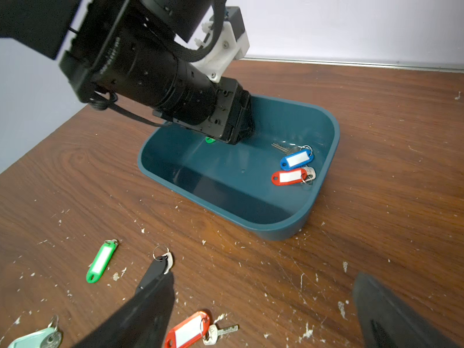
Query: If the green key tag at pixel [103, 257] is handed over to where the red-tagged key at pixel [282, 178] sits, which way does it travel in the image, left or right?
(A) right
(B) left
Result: (A) right
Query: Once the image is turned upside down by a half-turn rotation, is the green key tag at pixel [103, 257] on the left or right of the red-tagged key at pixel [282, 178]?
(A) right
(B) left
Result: (A) right
